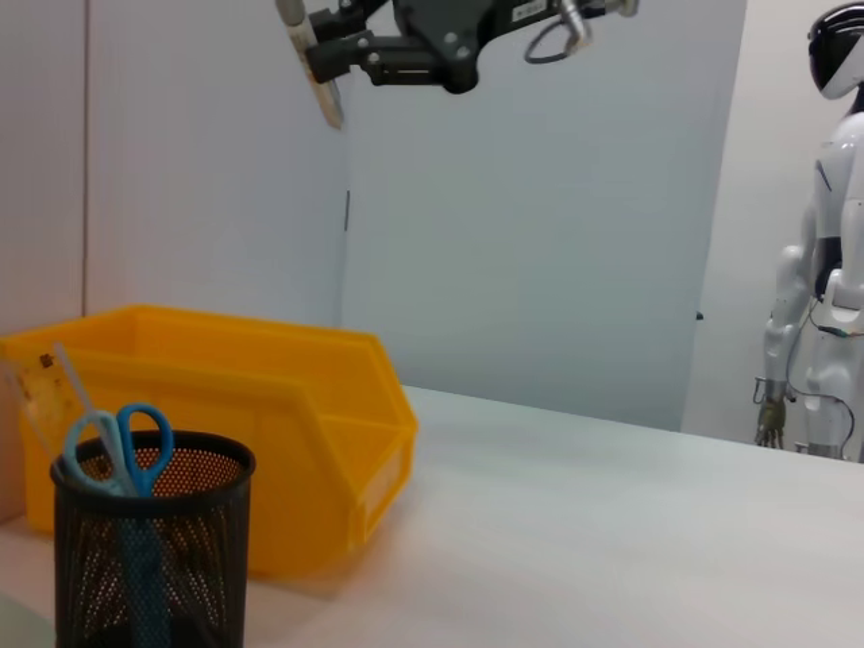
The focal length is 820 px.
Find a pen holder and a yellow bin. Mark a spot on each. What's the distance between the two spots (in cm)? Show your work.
Pen holder: at (149, 567), depth ≈ 32.0 cm
Yellow bin: at (343, 411), depth ≈ 56.1 cm
Gap across the image ≈ 6.3 cm
Depth gap = 56.1 - 32.0 = 24.1 cm
Total distance = √(gap across the image² + depth gap²) = √(6.3² + 24.1²) = 24.9 cm
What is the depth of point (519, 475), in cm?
65.0
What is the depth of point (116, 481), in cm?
35.7
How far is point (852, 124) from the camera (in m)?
1.808
